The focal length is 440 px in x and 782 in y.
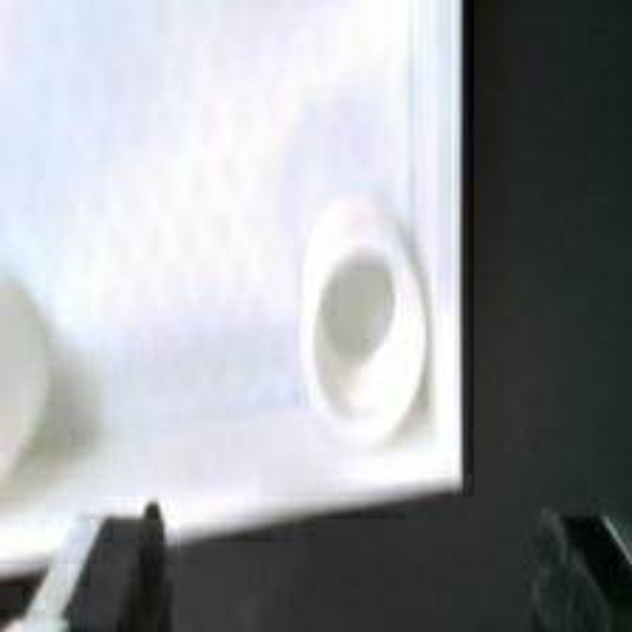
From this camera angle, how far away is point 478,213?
140 millimetres

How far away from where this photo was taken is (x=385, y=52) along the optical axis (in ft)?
0.42

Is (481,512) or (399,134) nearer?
(399,134)

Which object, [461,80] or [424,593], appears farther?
[424,593]

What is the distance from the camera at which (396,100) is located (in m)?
0.13

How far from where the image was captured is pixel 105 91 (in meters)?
0.13

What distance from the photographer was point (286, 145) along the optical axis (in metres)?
0.13

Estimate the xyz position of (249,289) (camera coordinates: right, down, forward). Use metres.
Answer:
(-0.022, -0.004, 0.141)

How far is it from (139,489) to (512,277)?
0.12 m

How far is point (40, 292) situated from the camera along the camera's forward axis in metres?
0.14

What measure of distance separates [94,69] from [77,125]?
0.036ft

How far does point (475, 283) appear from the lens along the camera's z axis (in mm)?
144

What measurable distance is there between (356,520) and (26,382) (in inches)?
4.24

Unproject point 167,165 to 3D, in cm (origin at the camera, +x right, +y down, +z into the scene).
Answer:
(-4.5, -2.4, 13.2)

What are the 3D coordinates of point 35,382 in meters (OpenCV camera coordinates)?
(-0.087, 0.012, 0.137)

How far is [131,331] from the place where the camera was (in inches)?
5.59

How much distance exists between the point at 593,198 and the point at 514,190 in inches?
1.00

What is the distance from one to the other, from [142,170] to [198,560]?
0.258 feet

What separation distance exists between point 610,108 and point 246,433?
0.413ft

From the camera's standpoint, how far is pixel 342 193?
0.443 feet
